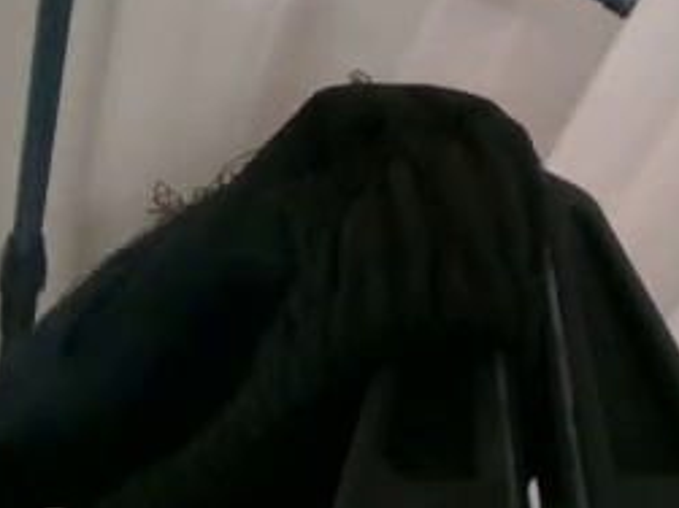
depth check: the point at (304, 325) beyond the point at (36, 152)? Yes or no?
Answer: no
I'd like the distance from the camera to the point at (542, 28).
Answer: 68.6 cm
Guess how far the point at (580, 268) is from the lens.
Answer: 10.4 cm
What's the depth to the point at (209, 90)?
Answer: 80.5 cm
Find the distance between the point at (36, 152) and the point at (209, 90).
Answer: 23.5 cm
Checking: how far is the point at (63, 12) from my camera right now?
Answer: 53.4 cm
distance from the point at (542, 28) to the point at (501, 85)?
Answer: 5.9 cm
